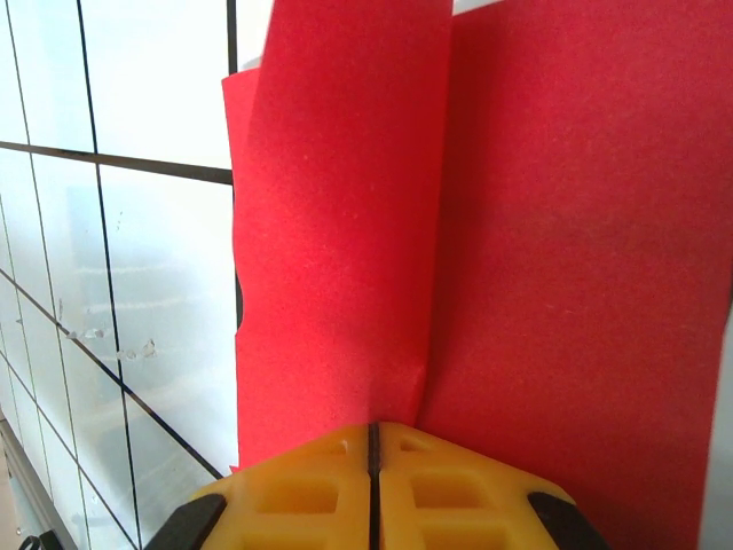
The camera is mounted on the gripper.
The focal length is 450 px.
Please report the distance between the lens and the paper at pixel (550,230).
The camera is 6.3 cm from the paper at pixel (550,230).
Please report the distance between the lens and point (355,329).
The camera is 8.5 cm from point (355,329).
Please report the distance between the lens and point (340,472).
The camera is 7.0 cm from point (340,472).
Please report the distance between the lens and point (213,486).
The camera is 6.7 cm from point (213,486).
